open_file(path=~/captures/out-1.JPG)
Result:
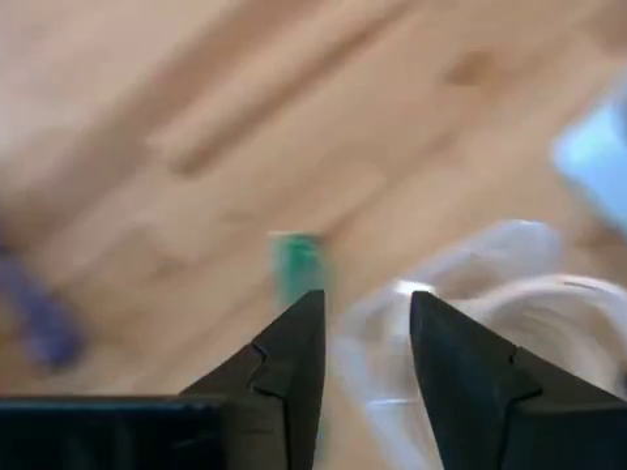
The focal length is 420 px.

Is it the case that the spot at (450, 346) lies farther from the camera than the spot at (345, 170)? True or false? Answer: False
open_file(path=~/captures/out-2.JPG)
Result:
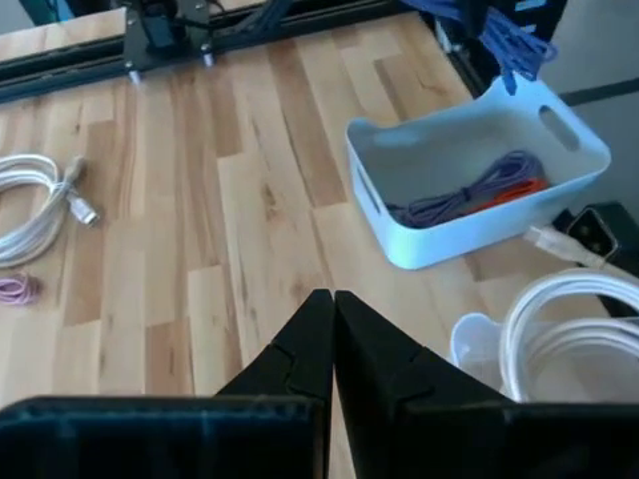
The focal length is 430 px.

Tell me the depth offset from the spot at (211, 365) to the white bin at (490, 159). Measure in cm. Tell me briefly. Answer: Roughly 8.9 cm farther from the camera.
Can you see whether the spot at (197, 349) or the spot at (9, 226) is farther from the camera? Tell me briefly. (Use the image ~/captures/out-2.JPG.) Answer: The spot at (9, 226) is the more distant one.
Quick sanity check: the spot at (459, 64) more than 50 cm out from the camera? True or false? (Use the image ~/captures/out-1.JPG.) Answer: False
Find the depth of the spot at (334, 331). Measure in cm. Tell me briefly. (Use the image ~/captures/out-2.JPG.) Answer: Maybe 8.7 cm.
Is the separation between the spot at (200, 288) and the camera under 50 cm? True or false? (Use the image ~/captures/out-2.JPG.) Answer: True
